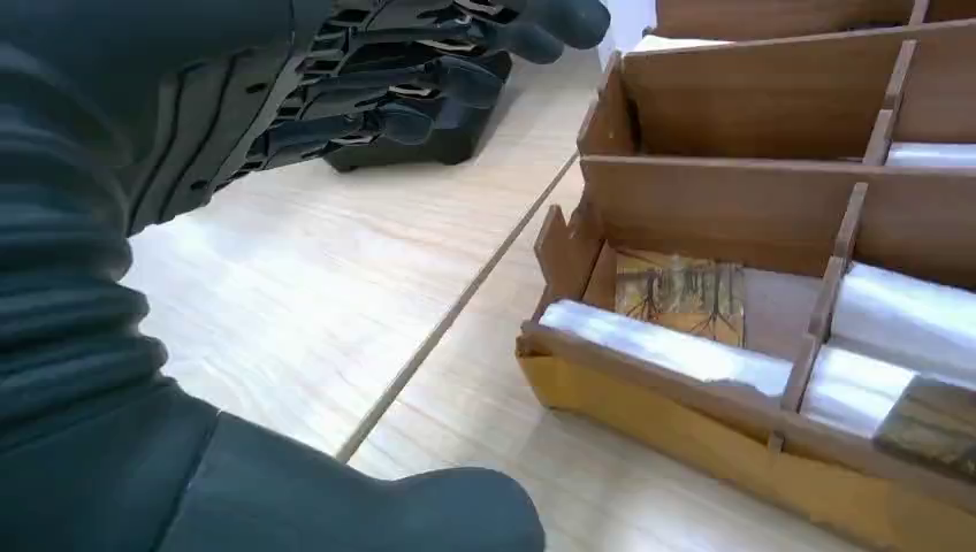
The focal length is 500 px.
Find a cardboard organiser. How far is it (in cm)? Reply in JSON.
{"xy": [737, 135], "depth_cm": 21.2}
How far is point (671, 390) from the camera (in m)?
0.17
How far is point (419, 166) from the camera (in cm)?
46.9
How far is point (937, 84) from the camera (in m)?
0.16
